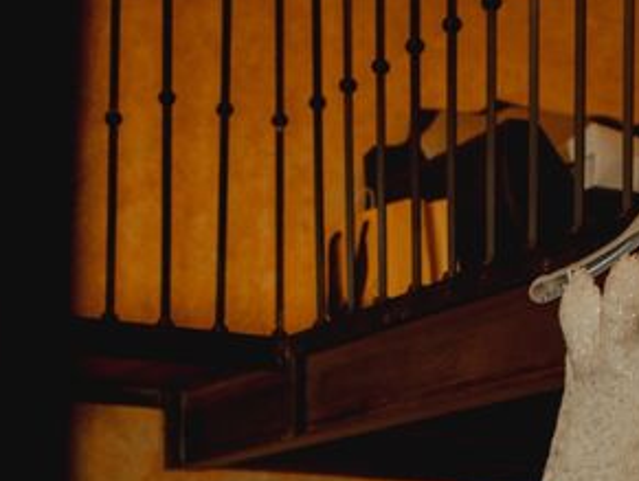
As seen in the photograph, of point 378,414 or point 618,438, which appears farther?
point 378,414

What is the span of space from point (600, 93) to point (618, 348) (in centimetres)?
338

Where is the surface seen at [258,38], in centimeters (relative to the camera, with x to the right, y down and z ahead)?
(-19, -62, 537)

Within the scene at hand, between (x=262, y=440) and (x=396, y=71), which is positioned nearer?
(x=262, y=440)

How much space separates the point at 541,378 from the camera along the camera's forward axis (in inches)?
127

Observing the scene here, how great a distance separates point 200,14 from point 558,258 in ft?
7.88

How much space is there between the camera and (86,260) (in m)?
4.94

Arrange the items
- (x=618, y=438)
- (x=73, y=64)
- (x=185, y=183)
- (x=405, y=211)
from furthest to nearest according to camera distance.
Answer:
1. (x=185, y=183)
2. (x=405, y=211)
3. (x=618, y=438)
4. (x=73, y=64)

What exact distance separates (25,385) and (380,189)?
309 centimetres

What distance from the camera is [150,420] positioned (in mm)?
5001

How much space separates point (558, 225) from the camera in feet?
12.9

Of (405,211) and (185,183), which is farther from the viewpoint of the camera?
(185,183)

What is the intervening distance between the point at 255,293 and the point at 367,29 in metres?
0.94

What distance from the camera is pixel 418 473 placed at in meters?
5.02

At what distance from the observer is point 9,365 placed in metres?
0.76

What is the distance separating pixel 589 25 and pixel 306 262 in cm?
147

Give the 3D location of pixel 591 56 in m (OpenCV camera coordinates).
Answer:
(0.95, -0.64, 6.05)

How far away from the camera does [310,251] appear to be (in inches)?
210

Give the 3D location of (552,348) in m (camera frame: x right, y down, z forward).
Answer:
(0.43, 0.20, 3.21)

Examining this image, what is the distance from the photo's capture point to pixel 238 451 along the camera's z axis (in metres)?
4.50

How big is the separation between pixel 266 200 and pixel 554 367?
221cm

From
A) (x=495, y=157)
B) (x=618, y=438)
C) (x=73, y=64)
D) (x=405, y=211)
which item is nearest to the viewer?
(x=73, y=64)

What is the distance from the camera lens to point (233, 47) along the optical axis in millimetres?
5347
